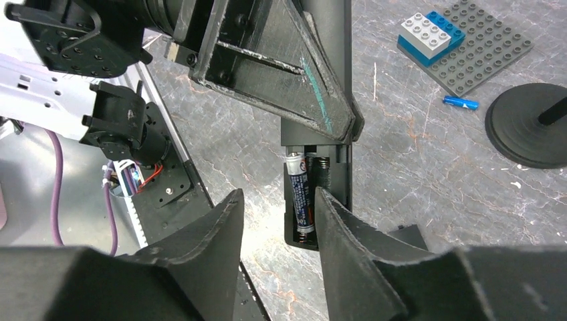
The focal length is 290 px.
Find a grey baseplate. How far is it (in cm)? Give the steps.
Position in the image: (481, 53)
Edge pixels: (426, 73), (499, 20)
Apparent span = √((499 - 426)² + (73 - 20)²) = 90 px
Real span ≈ 13.1 cm
Depth = focal length · real span / apparent span = 290 · 13.1 / 90 = 42.2 cm
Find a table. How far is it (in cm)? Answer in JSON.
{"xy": [415, 167], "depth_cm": 38.9}
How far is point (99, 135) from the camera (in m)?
0.363
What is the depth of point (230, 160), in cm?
46.0
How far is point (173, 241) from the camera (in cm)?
8.1
